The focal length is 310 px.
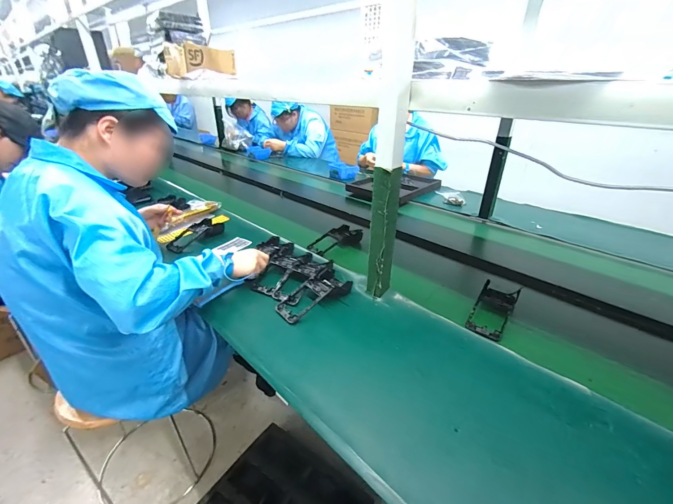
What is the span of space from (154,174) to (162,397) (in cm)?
59.5

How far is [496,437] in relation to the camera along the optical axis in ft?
1.616

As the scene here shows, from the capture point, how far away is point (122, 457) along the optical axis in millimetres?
1123

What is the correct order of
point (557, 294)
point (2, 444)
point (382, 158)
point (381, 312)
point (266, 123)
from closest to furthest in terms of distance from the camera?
point (382, 158), point (381, 312), point (557, 294), point (2, 444), point (266, 123)

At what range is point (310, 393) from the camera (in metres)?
0.542

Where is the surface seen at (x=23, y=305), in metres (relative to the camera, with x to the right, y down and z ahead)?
(-0.636, 0.108, 0.640)

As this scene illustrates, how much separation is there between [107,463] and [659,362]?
1.615 m

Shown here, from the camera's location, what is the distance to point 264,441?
3.535 feet

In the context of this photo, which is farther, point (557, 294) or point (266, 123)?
point (266, 123)

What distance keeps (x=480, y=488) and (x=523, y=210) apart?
46.54 inches

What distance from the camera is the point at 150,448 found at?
3.775ft

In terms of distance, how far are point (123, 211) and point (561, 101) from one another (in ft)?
2.624

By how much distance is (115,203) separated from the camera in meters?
0.638

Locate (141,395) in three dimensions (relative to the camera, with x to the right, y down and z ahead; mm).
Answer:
(-493, 362, 795)

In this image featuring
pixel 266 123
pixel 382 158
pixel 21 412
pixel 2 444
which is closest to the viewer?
pixel 382 158

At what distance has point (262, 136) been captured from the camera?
2.502 metres

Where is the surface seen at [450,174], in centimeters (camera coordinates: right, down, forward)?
(66.9, -45.6, 184.4)

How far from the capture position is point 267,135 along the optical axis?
2506 mm

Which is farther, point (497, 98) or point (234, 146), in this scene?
point (234, 146)

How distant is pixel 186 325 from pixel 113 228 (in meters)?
0.342

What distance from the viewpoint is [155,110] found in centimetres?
74.2

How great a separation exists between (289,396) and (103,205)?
51.0cm
